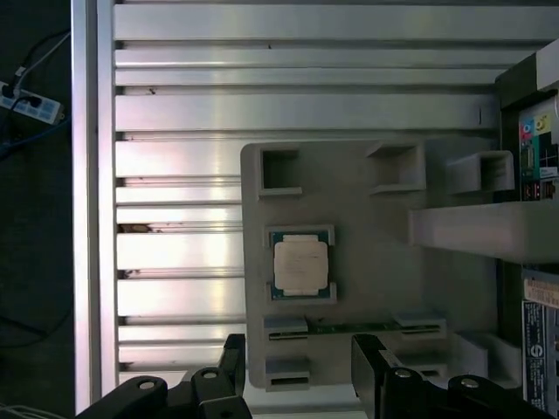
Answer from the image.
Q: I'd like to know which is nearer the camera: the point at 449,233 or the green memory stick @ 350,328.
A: the point at 449,233
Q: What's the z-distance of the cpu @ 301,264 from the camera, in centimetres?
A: 27.7 centimetres
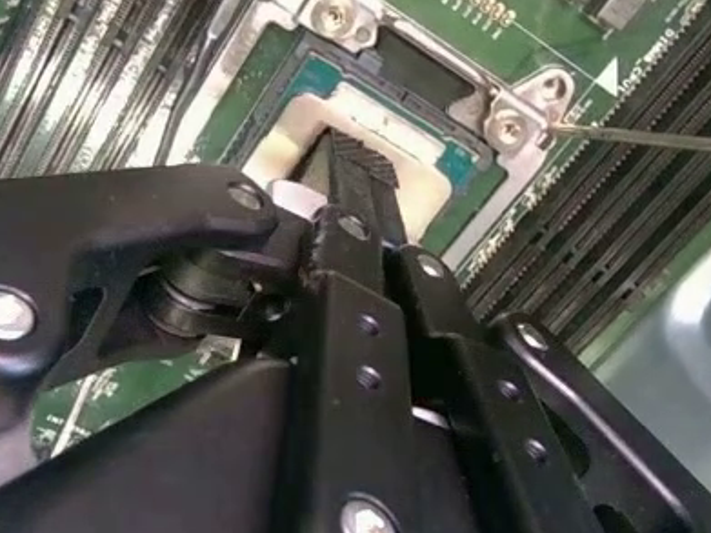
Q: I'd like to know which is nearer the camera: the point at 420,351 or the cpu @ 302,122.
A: the point at 420,351
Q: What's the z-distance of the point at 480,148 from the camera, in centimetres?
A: 16.4 centimetres
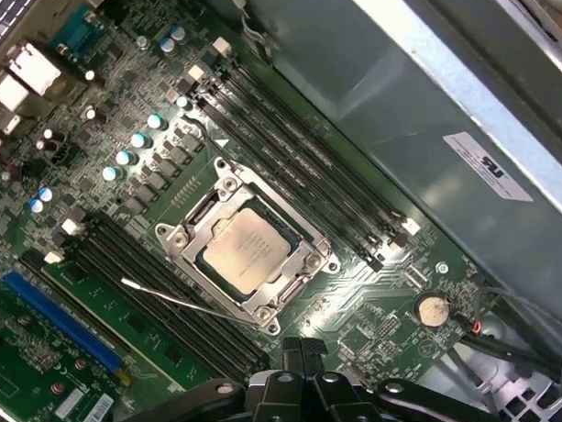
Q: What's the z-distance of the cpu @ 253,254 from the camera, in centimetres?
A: 22.3 centimetres
